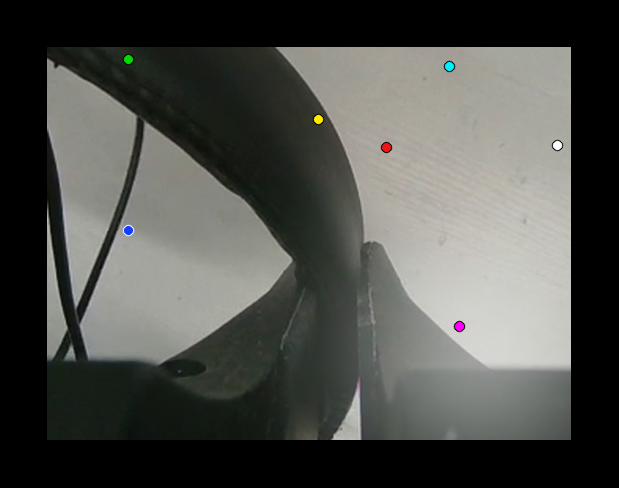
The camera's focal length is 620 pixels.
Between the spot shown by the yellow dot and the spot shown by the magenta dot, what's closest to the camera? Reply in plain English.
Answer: Weighing the spot shown by the yellow dot against the spot shown by the magenta dot for camera distance, the nearer is the spot shown by the yellow dot.
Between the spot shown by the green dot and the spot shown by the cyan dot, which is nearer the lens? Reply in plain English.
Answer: The nearer to the camera, of the spot shown by the cyan dot and the spot shown by the green dot, is the spot shown by the green dot.
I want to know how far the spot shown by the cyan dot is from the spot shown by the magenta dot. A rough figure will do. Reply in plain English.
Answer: The direct distance between the spot shown by the cyan dot and the spot shown by the magenta dot works out to 6 inches.
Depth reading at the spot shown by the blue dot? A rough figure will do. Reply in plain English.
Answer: In camera coordinates, the spot shown by the blue dot has a depth of 14 inches.
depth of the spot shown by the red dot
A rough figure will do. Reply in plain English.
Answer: The spot shown by the red dot lies at roughly 14 inches from the camera.
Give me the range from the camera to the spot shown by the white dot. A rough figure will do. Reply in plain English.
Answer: The picture puts the spot shown by the white dot at a depth of 13 inches.
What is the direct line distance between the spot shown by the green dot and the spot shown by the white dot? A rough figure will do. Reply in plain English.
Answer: The 3D distance between the spot shown by the green dot and the spot shown by the white dot comes to 12 inches.
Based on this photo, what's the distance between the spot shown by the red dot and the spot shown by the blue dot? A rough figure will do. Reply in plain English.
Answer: The spot shown by the red dot and the spot shown by the blue dot sit about 6 inches from each other.
